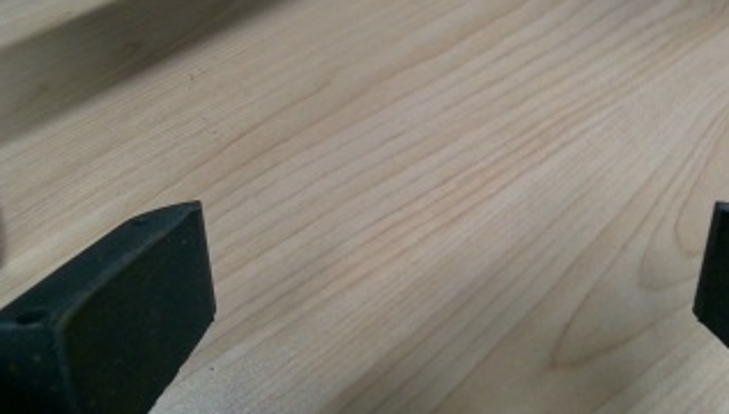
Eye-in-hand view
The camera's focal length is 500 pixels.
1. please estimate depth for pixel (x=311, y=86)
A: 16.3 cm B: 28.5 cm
A: 16.3 cm
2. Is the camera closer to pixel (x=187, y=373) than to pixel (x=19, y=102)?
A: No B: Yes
B: Yes
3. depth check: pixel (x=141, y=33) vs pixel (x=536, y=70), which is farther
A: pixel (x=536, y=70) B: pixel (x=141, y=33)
B: pixel (x=141, y=33)
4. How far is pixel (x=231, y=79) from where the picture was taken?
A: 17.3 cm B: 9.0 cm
A: 17.3 cm
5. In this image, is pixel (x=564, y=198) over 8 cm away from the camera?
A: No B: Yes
B: Yes
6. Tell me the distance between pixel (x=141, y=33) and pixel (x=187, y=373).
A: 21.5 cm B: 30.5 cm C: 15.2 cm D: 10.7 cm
C: 15.2 cm
